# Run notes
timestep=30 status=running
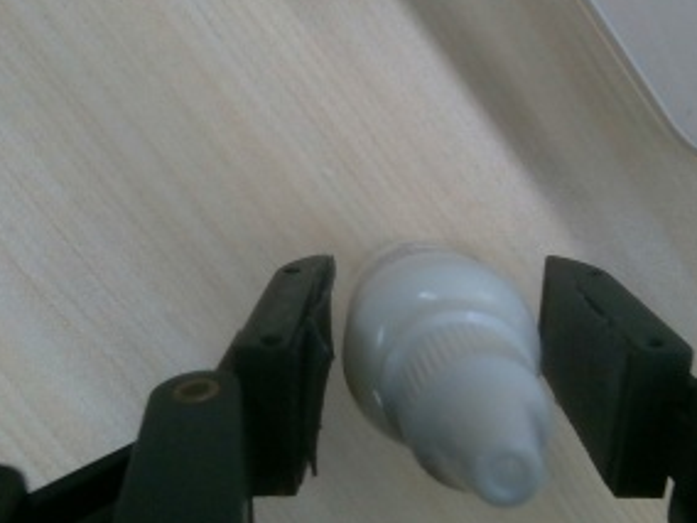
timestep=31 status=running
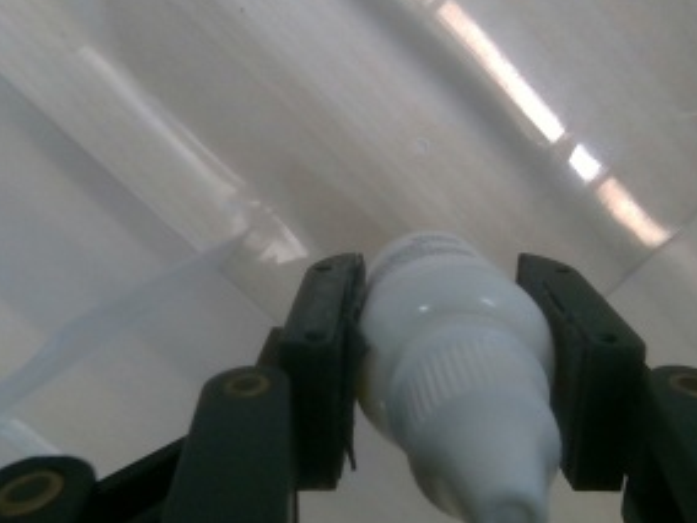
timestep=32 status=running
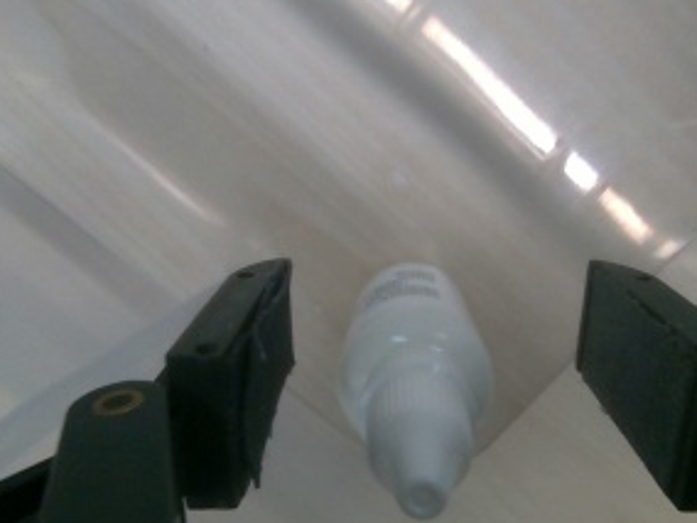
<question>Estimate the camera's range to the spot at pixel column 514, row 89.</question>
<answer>14.1 cm</answer>
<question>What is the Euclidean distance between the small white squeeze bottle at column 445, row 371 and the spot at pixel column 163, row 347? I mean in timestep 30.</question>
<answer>8.4 cm</answer>
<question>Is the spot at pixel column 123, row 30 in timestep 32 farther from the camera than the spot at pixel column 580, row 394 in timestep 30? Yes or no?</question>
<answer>yes</answer>
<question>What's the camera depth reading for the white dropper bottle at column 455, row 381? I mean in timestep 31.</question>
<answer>6.8 cm</answer>
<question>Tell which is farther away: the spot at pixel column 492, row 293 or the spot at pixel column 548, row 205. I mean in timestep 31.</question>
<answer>the spot at pixel column 548, row 205</answer>
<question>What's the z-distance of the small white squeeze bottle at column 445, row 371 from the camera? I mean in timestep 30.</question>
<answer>7.4 cm</answer>
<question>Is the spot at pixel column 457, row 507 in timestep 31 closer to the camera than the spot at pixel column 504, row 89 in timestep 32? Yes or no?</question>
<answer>yes</answer>
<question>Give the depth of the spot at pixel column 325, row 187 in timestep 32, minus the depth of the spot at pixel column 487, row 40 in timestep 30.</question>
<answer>2.5 cm</answer>
